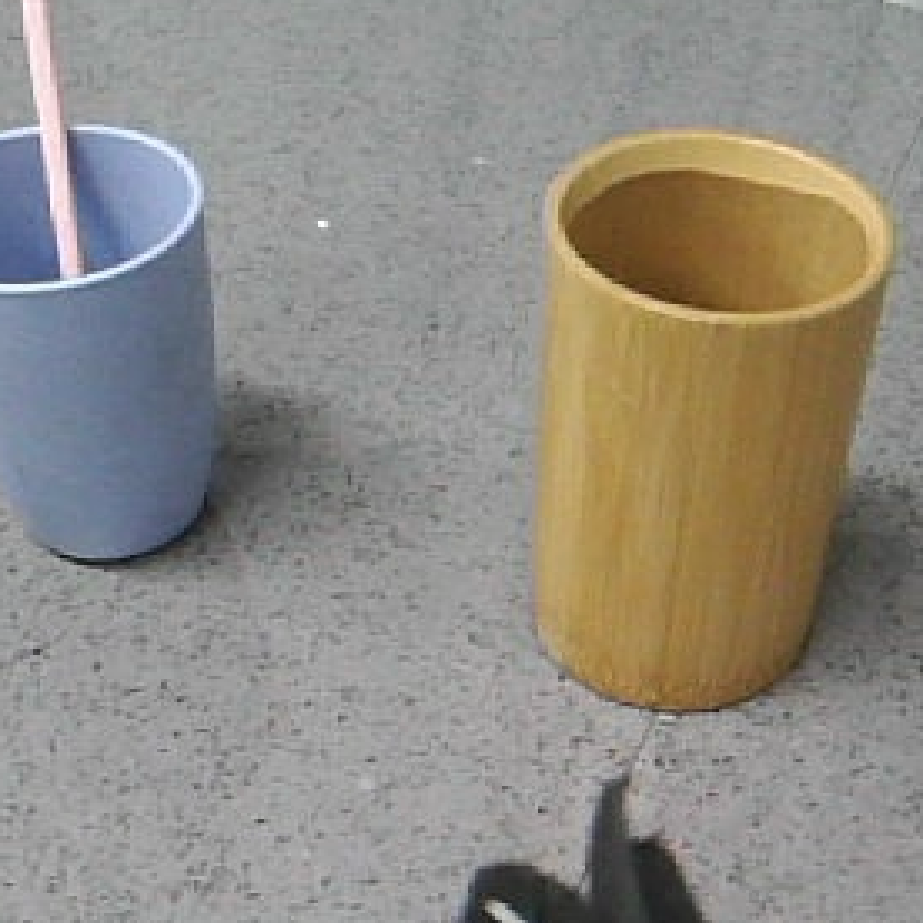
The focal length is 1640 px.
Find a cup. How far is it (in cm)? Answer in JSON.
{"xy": [78, 379], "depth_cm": 42.1}
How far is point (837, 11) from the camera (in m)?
0.753
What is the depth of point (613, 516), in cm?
40.1
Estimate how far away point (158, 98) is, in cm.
68.4
